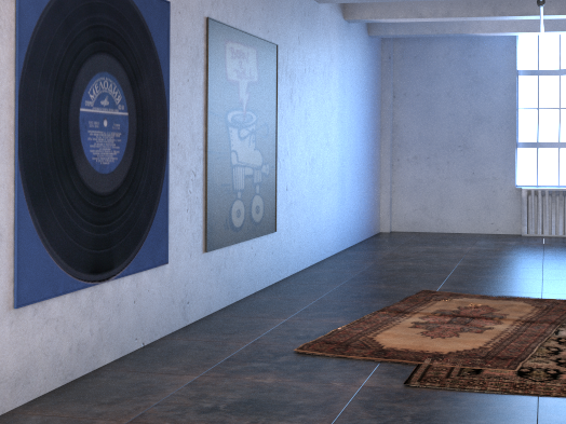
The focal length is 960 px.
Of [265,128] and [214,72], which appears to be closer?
[214,72]

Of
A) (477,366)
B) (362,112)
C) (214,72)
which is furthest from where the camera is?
(362,112)

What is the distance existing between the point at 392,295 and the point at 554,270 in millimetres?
3098

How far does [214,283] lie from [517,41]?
10.2m

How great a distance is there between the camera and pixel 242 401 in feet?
19.1

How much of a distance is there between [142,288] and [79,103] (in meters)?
1.71

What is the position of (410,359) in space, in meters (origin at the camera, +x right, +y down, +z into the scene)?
(0.92, 1.06, 6.87)

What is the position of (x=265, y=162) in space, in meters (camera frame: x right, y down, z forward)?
(-0.19, -0.54, 10.37)

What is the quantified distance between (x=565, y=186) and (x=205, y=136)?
10.2m

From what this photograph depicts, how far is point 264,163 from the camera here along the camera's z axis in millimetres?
10329

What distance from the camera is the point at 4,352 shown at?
5.58 m

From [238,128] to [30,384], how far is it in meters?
4.16

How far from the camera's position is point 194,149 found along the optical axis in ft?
27.4

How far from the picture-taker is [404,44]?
57.5ft

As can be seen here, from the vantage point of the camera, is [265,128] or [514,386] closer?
[514,386]

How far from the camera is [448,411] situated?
5.57m

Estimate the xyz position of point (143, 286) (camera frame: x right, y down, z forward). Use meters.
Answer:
(-1.06, 0.56, 7.40)

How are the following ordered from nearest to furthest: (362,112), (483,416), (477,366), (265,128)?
1. (483,416)
2. (477,366)
3. (265,128)
4. (362,112)

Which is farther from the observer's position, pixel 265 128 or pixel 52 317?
pixel 265 128

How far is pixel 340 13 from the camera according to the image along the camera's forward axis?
1394 centimetres

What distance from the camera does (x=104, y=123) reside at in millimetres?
6644

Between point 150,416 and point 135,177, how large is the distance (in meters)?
2.21

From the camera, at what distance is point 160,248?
7.67 meters
